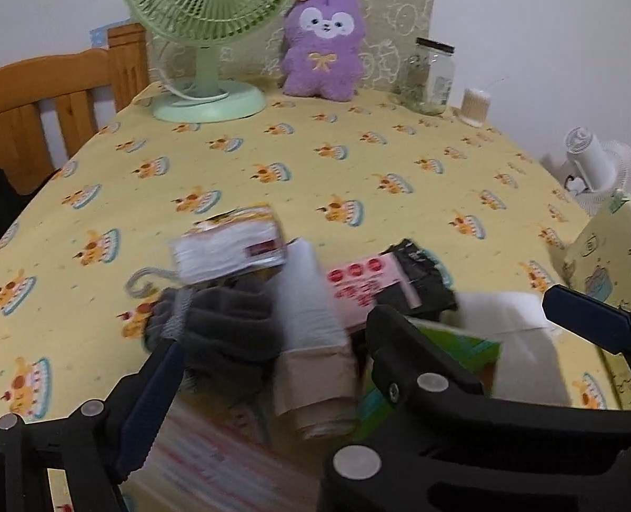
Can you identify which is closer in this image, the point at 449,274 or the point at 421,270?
the point at 421,270

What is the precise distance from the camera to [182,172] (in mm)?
280

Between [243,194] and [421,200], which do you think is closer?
[243,194]

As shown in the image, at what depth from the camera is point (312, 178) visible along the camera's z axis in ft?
0.964

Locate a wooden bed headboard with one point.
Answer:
[18, 111]

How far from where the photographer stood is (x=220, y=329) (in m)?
0.127

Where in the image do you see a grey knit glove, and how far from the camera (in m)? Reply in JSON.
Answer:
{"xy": [224, 326], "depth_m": 0.128}

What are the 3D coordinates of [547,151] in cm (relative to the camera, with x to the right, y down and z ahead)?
(66.9, -29.3, 71.4)

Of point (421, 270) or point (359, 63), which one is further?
point (359, 63)

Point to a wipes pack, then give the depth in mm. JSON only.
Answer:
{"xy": [229, 248], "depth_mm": 142}

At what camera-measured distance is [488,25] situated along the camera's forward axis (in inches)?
19.49

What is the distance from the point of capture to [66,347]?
136mm

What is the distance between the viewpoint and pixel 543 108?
627mm

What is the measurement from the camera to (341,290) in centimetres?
16.2

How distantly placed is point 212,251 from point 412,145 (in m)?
0.338

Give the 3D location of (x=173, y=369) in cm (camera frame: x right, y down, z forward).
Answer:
(-4.5, 3.6, 9.2)

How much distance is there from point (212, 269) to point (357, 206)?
0.520 feet

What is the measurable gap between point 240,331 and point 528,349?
15.4 cm

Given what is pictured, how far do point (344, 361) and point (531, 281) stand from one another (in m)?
0.200

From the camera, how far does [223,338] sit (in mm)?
126
